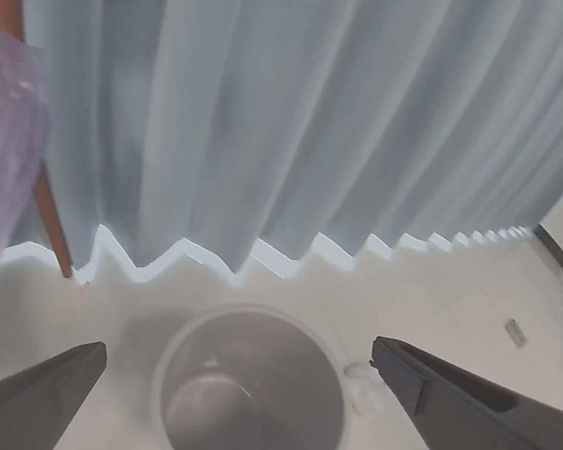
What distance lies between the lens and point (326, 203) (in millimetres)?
614

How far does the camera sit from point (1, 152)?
107 millimetres

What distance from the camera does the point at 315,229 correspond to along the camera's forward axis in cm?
66.4

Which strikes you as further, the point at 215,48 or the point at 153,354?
the point at 153,354

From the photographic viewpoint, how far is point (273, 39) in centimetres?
35.2

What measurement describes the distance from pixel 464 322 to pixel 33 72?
1176 mm

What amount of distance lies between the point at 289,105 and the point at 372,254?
26.25 inches

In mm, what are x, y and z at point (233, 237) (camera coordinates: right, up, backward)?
(-99, -26, -591)

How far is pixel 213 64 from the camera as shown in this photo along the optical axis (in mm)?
370

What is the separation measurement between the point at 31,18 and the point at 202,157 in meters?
0.356

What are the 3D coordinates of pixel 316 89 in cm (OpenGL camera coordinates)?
(5.2, 18.6, -36.9)

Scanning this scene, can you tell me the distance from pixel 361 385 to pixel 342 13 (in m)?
0.632

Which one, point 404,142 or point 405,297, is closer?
point 404,142

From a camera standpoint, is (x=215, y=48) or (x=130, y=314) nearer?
(x=215, y=48)

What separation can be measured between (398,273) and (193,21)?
900 millimetres

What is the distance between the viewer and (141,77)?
0.998 feet

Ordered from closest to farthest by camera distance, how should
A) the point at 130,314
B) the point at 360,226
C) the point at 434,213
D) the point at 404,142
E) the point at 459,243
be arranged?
the point at 130,314 < the point at 404,142 < the point at 360,226 < the point at 434,213 < the point at 459,243

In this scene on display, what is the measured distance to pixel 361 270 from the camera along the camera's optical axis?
86.1cm

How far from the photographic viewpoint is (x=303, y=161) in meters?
0.584

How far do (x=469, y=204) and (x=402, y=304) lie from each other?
51.7 cm

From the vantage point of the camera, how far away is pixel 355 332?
695 millimetres

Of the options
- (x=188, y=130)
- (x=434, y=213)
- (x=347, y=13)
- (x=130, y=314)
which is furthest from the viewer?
(x=434, y=213)

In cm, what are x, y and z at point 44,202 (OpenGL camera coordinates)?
(-36.0, 3.0, -33.9)
